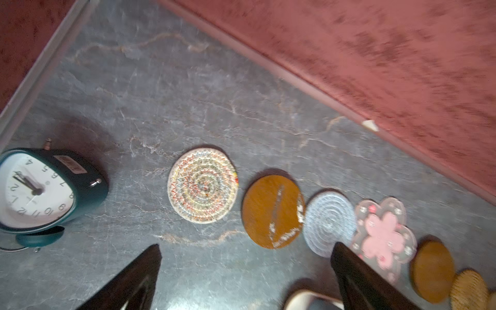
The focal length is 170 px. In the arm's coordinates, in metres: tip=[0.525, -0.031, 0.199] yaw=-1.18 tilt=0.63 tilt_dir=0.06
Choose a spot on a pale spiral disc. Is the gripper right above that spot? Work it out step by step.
Pale spiral disc: pixel (202, 185)
Where the gripper would land: (218, 203)
Gap right in the picture ≈ -0.024 m
Gap up in the picture ≈ 0.025 m
Picture right, in the arm's axes = (cos(yaw), sin(yaw)) = (cos(-1.18), sin(-1.18)) = (0.381, -0.925)
Picture up, in the arm's axes = (-sin(yaw), cos(yaw)) = (0.925, 0.381)
Move = gap right × picture right + gap up × picture up = -0.024 × (0.381, -0.925) + 0.025 × (0.925, 0.381) = (0.014, 0.032) m
New position = tip + move = (0.525, -0.031) + (0.014, 0.032) = (0.539, 0.001) m
Length of the move = √(0.014² + 0.032²) = 0.035 m
Lined up (within 0.02 m)? 0.035 ≥ 0.02, so no
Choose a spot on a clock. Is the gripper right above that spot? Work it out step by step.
Clock: pixel (48, 193)
Where the gripper would land: (218, 203)
Gap right in the picture ≈ -0.182 m
Gap up in the picture ≈ 0.022 m
Picture right, in the arm's axes = (cos(yaw), sin(yaw)) = (cos(-1.18), sin(-1.18)) = (0.381, -0.925)
Picture up, in the arm's axes = (-sin(yaw), cos(yaw)) = (0.925, 0.381)
Move = gap right × picture right + gap up × picture up = -0.182 × (0.381, -0.925) + 0.022 × (0.925, 0.381) = (-0.049, 0.177) m
New position = tip + move = (0.525, -0.031) + (-0.049, 0.177) = (0.476, 0.146) m
Length of the move = √((-0.049)² + 0.177²) = 0.184 m
Lined up (within 0.02 m)? 0.184 ≥ 0.02, so no
